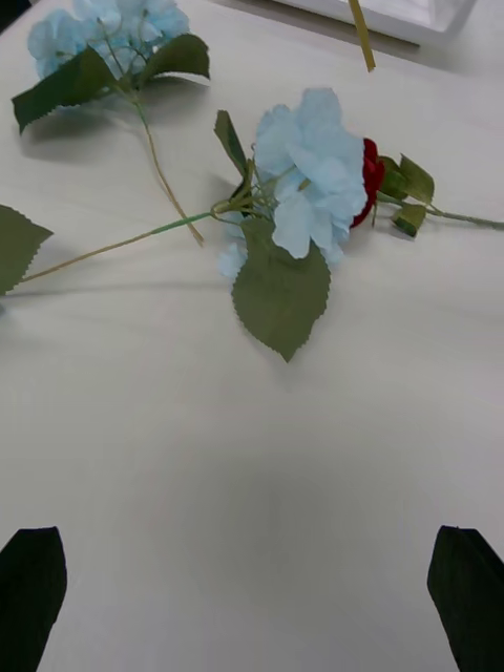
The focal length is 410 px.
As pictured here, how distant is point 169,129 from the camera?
16.94 inches

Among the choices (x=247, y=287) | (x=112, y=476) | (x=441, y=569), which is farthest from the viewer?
(x=247, y=287)

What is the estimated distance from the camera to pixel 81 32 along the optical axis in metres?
0.395

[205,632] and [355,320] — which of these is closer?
[205,632]

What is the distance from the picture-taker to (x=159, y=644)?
0.726 feet

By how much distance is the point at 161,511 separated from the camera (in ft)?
0.831

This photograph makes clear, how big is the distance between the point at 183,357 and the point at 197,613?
0.530 feet

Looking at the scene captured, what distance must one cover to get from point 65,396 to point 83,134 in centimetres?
27.5

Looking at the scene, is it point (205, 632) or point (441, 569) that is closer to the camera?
point (441, 569)

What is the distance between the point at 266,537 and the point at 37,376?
18.6 cm

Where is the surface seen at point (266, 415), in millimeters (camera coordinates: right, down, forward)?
(11, 57, 296)

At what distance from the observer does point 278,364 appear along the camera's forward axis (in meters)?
0.317

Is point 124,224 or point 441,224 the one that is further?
point 441,224

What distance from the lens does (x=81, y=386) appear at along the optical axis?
282 millimetres

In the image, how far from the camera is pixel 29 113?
371 mm

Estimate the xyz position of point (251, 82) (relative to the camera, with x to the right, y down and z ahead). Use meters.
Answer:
(0.002, -0.312, 0.501)

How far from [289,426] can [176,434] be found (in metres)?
0.079

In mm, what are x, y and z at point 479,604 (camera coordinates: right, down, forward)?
(48, 56, 84)

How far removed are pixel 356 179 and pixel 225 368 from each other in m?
0.160

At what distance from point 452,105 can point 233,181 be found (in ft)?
1.203

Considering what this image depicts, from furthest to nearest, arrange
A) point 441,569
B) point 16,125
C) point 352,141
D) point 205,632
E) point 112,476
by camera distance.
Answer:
point 16,125 → point 352,141 → point 112,476 → point 205,632 → point 441,569

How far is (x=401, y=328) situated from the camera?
35.5 cm

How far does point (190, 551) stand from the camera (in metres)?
0.245
